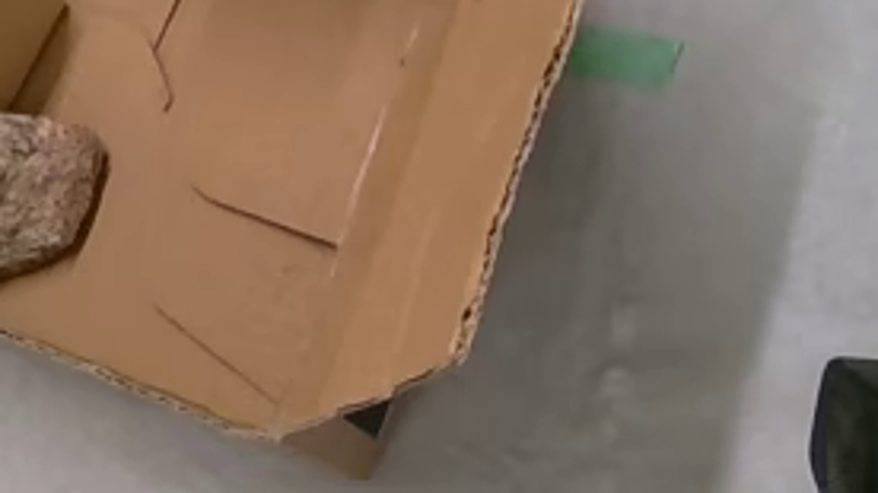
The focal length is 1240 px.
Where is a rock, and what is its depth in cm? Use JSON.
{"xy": [39, 166], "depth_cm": 44.1}
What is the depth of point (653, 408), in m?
0.381
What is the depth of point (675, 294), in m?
0.391
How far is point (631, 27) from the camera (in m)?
0.425
